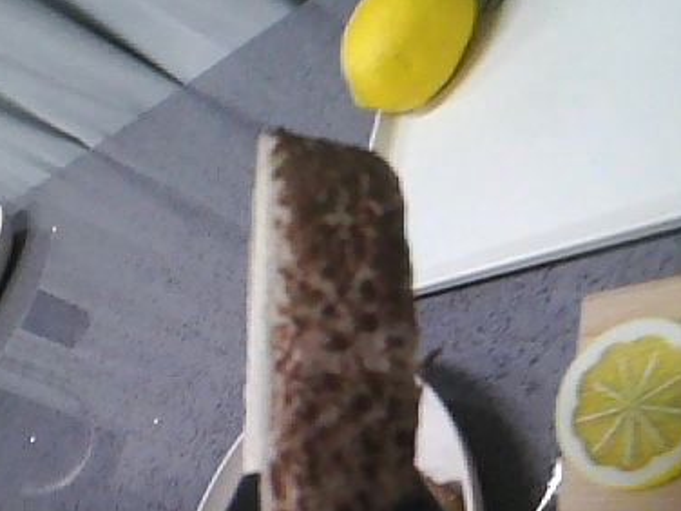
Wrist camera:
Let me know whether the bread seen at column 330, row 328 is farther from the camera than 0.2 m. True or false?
False.

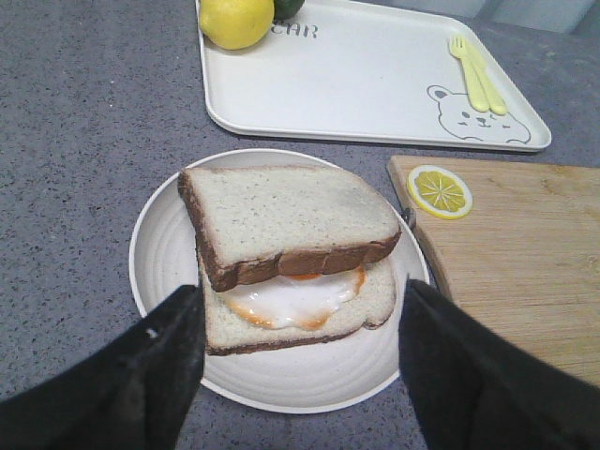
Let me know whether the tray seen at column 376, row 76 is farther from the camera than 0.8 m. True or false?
False.

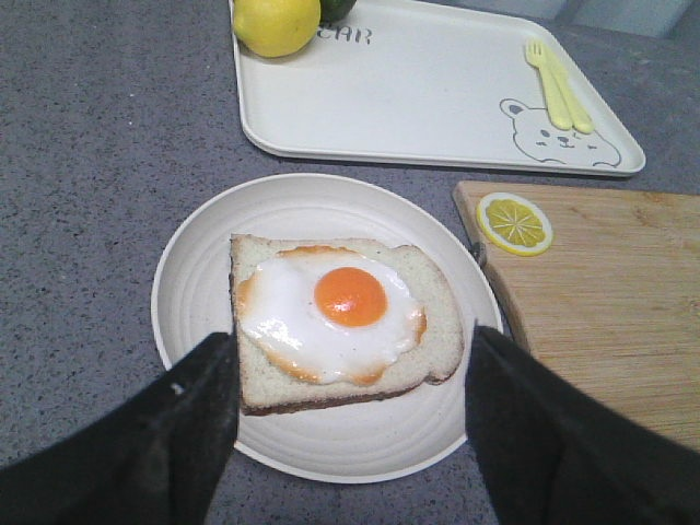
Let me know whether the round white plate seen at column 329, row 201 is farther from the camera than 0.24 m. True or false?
True.

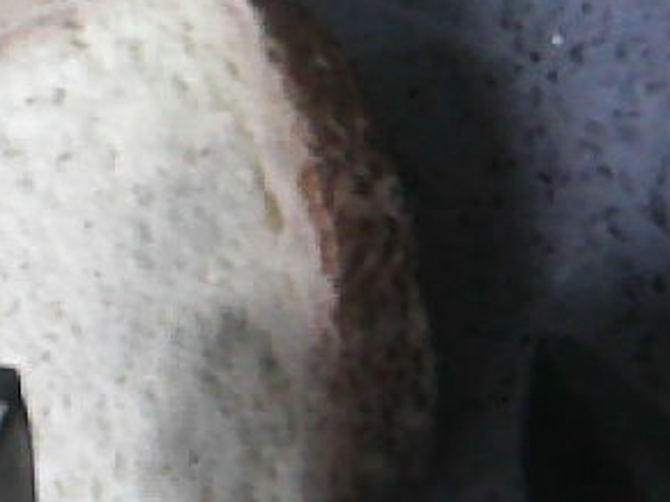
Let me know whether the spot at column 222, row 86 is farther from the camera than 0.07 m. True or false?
True.

